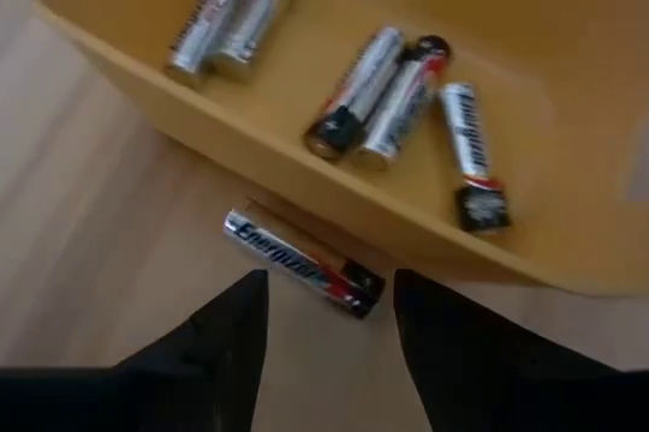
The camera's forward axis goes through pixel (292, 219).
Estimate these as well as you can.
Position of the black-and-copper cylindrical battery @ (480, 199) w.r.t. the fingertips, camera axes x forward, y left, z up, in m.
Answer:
(0.009, -0.048, 0.025)
